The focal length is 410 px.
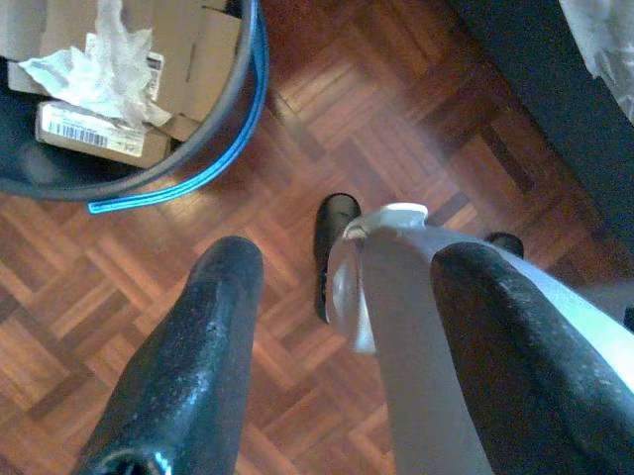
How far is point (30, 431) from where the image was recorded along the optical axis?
63.7 centimetres

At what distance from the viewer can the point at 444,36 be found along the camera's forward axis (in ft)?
1.895

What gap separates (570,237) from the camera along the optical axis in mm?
629

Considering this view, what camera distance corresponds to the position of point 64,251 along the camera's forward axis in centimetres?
60.2

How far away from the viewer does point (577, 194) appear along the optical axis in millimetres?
619

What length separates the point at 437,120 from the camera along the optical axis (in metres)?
0.596

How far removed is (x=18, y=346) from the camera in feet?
2.027

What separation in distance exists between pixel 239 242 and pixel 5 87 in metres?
0.455

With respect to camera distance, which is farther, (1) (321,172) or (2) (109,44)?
(1) (321,172)

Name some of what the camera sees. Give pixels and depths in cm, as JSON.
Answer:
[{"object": "wood floor", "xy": [328, 128], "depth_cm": 59.2}]

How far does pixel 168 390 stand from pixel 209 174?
0.328 metres

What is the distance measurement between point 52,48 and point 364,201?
421 millimetres

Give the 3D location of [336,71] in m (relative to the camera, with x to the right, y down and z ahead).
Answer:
(0.027, -0.246, 0.581)

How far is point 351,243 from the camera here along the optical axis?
0.356 meters

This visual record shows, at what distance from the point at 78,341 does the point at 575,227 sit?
80.7cm

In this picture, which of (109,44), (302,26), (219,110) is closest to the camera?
(219,110)

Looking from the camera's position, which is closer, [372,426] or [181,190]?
[181,190]

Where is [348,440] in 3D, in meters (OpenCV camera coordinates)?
(0.051, 0.338, 0.662)
